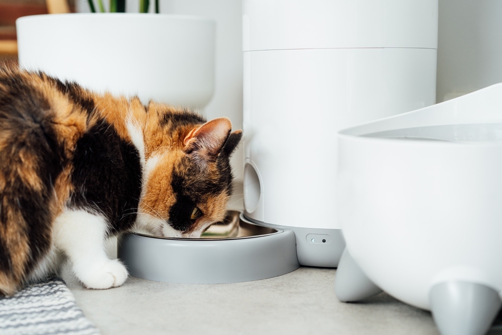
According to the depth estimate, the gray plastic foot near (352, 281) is 666 mm from the camera.
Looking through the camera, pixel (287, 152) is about 784 mm away.
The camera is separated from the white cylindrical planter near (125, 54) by 913 mm.
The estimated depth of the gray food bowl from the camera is 733 mm.
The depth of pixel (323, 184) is 771 mm.
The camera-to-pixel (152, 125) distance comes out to 799 mm.
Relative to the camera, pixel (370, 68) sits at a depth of 755 mm.
